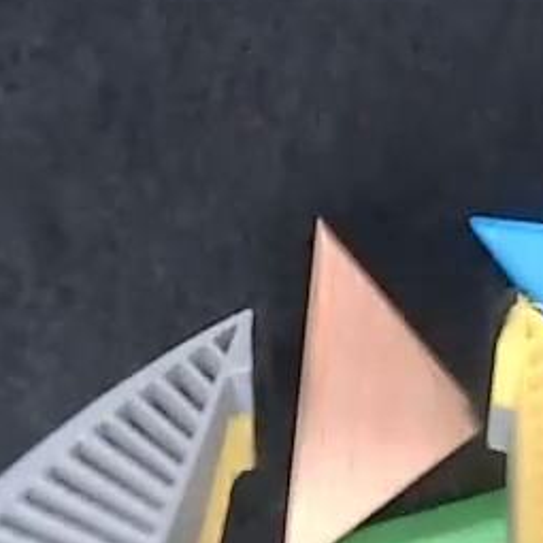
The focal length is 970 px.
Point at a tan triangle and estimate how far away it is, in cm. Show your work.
Pixel: (369, 409)
Endpoints: (300, 396), (473, 413)
Size in the image = sqrt((473 - 300)**2 + (413 - 396)**2) = 174 px
Actual size ~ 2.2 cm
Distance = focal length * actual size / size in the image = 970 * 2.2 / 174 = 12.3 cm
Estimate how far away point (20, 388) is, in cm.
12.7
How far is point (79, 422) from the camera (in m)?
0.104
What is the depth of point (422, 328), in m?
0.127
